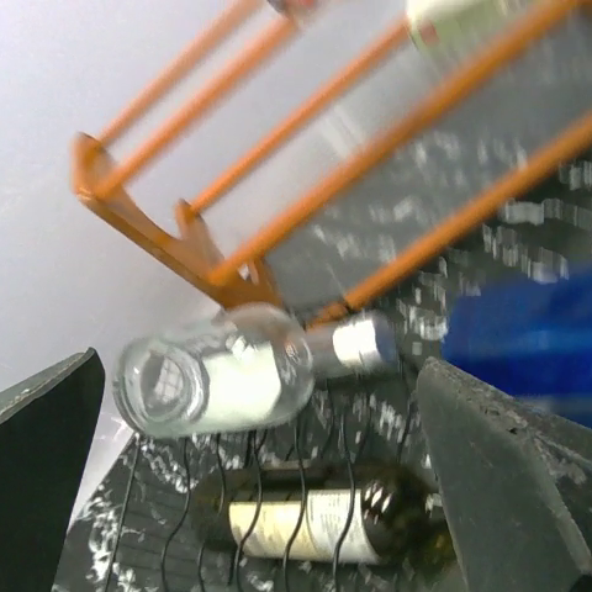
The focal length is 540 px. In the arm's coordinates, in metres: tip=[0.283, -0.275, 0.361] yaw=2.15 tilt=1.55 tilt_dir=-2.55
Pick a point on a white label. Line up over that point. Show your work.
White label: at (242, 369)
Going straight down, the gripper lands at: (527, 576)
Gap right in the picture ≈ -0.144 m
Gap up in the picture ≈ 0.142 m
Picture right, in the arm's axes = (cos(yaw), sin(yaw)) = (cos(2.15), sin(2.15)) = (-0.547, 0.837)
Picture up, in the arm's axes = (-sin(yaw), cos(yaw)) = (-0.837, -0.547)
Move = gap right × picture right + gap up × picture up = -0.144 × (-0.547, 0.837) + 0.142 × (-0.837, -0.547) = (-0.040, -0.198) m
Goal = tip + move = (0.283, -0.275) + (-0.040, -0.198) = (0.243, -0.473) m
Length of the move = √((-0.040)² + (-0.198)²) = 0.202 m
Already lined up (within 0.02 m)? 0.202 ≥ 0.02, so no
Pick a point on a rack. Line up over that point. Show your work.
Rack: at (188, 253)
Going straight down, the gripper lands at: (527, 576)
Gap right in the picture ≈ -0.182 m
Gap up in the picture ≈ 0.260 m
Picture right, in the arm's axes = (cos(yaw), sin(yaw)) = (cos(2.15), sin(2.15)) = (-0.547, 0.837)
Picture up, in the arm's axes = (-sin(yaw), cos(yaw)) = (-0.837, -0.547)
Move = gap right × picture right + gap up × picture up = -0.182 × (-0.547, 0.837) + 0.260 × (-0.837, -0.547) = (-0.118, -0.295) m
Goal = tip + move = (0.283, -0.275) + (-0.118, -0.295) = (0.165, -0.570) m
Length of the move = √((-0.118)² + (-0.295)²) = 0.318 m
Already lined up (within 0.02 m)? 0.318 ≥ 0.02, so no
